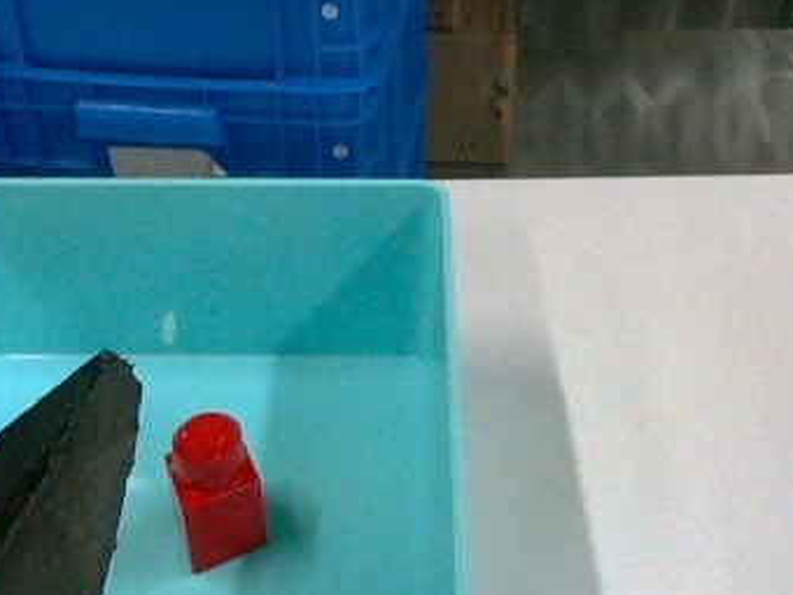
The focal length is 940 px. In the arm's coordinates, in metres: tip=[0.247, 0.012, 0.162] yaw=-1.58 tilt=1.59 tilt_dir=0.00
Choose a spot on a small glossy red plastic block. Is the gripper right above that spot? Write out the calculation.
Small glossy red plastic block: pixel (215, 479)
Spot straight below the gripper: below the image
Error right in the image ~ -0.092 m
Error up in the image ~ 0.172 m
Image right, in the arm's axes = (cos(yaw), sin(yaw)) = (cos(-1.58), sin(-1.58)) = (-0.009, -1.000)
Image up, in the arm's axes = (-sin(yaw), cos(yaw)) = (1.000, -0.009)
Move = error right * image right + error up * image up = -0.092 * (-0.009, -1.000) + 0.172 * (1.000, -0.009) = (0.173, 0.090) m
Target = tip + move = (0.247, 0.012) + (0.173, 0.090) = (0.420, 0.102) m
Length of the move = sqrt(0.173**2 + 0.090**2) = 0.195 m
Lined up (within 0.02 m)? 0.195 >= 0.02, so no
